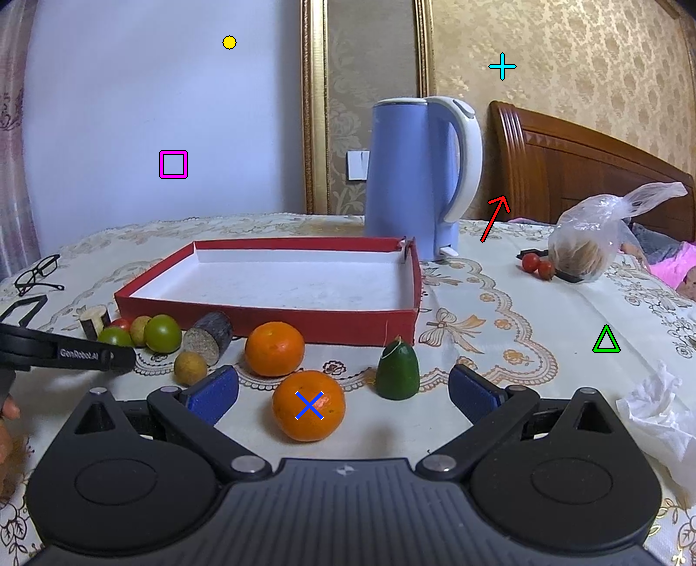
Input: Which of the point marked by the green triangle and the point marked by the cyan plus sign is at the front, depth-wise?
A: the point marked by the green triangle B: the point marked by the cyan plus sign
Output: A
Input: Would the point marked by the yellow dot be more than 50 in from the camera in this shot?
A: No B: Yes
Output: A
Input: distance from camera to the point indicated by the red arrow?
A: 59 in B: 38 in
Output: B
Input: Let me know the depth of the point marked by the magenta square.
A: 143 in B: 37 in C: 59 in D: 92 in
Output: B
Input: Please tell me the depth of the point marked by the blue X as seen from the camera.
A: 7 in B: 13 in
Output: A
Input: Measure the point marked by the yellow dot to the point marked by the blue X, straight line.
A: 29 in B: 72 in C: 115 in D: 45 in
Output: D
